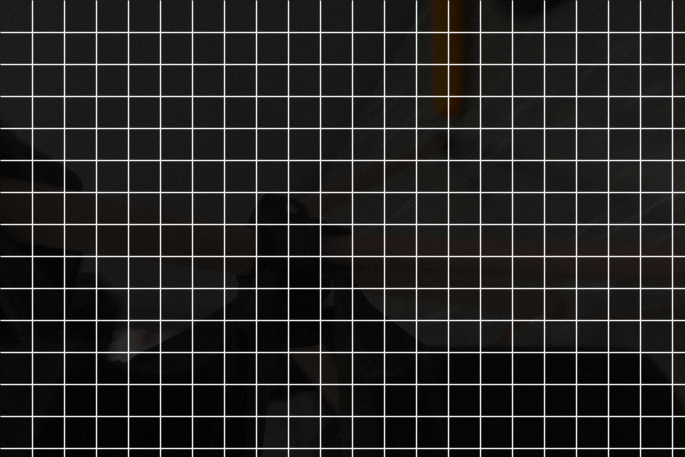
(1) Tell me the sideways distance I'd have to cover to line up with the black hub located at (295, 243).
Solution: Left 3 millimetres
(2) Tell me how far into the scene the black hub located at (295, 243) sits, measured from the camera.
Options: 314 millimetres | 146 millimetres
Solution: 146 millimetres
